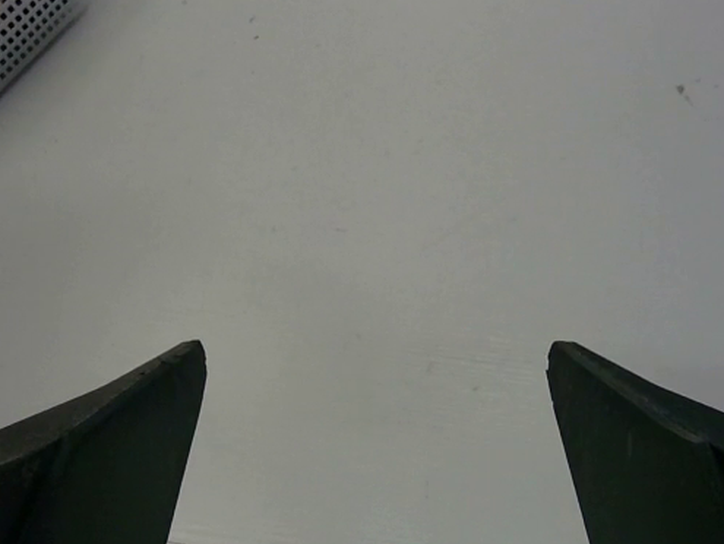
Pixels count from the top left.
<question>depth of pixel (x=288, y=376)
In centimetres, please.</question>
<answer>47.3 centimetres from the camera.</answer>
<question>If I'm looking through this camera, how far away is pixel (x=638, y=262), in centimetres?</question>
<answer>About 46.2 centimetres from the camera.</answer>
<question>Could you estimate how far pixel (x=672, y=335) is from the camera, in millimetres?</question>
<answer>437 millimetres, roughly.</answer>
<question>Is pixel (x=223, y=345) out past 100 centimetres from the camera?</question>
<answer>No</answer>
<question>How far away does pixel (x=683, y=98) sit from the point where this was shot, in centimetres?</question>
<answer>Estimated at 51.2 centimetres.</answer>
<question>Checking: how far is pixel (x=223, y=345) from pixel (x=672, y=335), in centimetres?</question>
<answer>That's roughly 36.3 centimetres.</answer>
